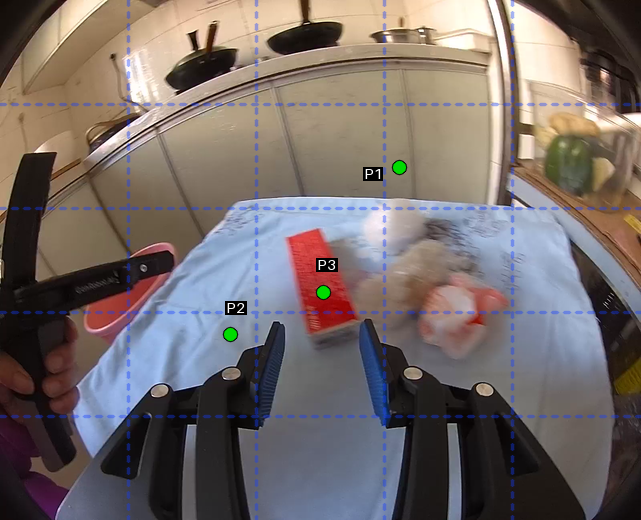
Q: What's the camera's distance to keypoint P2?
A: About 8.7 inches
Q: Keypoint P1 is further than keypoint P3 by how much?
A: About 22.4 inches
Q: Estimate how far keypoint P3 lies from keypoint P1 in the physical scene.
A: About 28.5 inches
